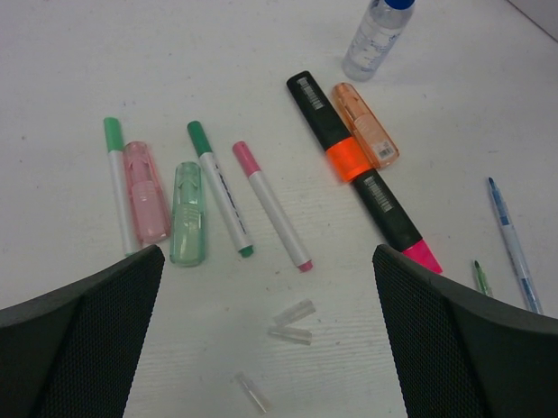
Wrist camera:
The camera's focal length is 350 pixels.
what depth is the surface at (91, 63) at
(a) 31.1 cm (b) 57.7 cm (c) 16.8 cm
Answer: a
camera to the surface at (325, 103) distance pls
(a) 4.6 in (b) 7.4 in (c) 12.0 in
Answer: c
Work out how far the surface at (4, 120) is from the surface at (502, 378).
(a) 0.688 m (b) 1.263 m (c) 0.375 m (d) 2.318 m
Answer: c
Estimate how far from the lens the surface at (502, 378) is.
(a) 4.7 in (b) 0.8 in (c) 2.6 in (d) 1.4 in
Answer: c
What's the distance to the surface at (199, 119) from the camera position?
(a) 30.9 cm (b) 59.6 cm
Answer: a
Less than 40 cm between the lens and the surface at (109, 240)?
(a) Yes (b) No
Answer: a
